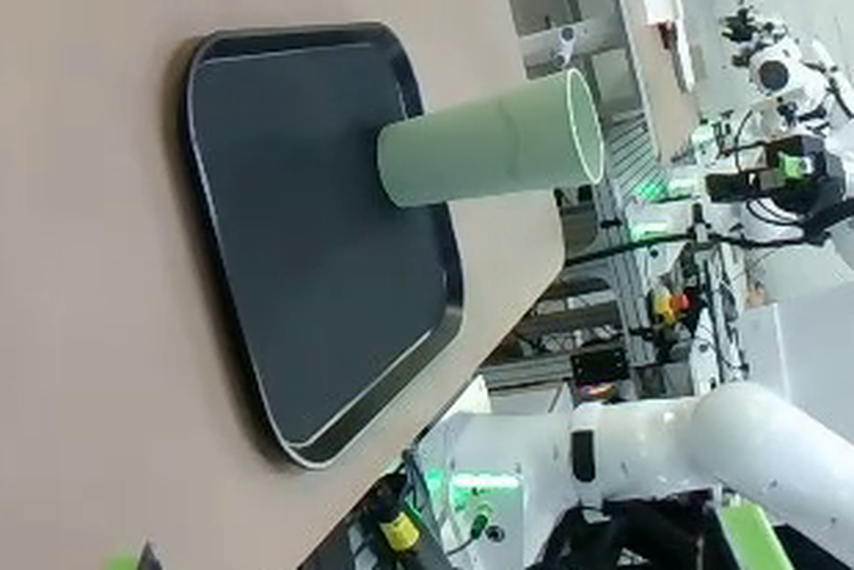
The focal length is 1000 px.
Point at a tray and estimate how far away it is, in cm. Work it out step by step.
Pixel: (342, 282)
Edges: (280, 30), (374, 416)
Apparent size = √((374 − 280)² + (416 − 30)²) = 397 px
Real size ≈ 26.2 cm
Distance = focal length × real size ÷ apparent size = 1000 × 26.2 ÷ 397 = 66.0 cm
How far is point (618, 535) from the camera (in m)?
2.440
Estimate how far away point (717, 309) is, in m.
2.896
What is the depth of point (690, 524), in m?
2.804
